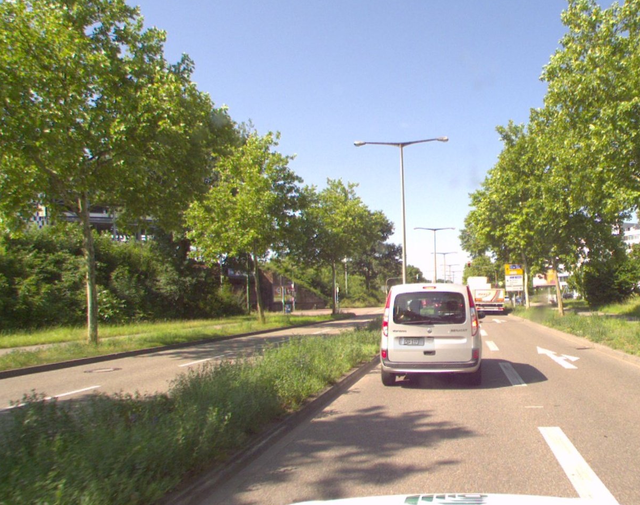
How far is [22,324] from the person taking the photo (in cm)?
3092

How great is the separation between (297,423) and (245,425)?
1.26 metres

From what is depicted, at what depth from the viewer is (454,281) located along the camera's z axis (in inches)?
319

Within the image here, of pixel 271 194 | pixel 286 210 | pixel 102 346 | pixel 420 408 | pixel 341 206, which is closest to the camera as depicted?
pixel 420 408

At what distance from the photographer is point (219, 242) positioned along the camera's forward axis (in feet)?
99.8

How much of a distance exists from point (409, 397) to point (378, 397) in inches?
18.2

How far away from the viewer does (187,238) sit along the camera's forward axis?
129 feet

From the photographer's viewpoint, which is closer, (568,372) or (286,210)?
(568,372)

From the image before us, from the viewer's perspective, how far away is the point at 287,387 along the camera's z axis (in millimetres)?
6792

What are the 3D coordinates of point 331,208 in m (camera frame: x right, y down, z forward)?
(1.60, -4.03, 50.12)

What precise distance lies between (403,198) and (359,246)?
1841 centimetres

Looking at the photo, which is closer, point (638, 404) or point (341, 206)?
point (638, 404)

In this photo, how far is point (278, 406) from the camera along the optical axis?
615 centimetres

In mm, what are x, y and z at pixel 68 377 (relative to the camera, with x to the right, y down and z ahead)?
(-5121, 2679, 12308)

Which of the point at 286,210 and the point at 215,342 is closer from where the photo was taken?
the point at 215,342

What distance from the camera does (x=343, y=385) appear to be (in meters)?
8.82

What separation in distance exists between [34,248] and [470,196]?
108 feet

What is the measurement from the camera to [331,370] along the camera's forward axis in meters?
8.60

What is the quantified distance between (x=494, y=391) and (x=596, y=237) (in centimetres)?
2389

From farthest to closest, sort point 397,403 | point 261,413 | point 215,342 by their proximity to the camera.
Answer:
1. point 215,342
2. point 397,403
3. point 261,413

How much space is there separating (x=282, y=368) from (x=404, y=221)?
850 inches

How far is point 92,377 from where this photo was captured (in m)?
12.0

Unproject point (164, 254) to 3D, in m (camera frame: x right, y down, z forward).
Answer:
(-11.34, 0.29, 43.92)
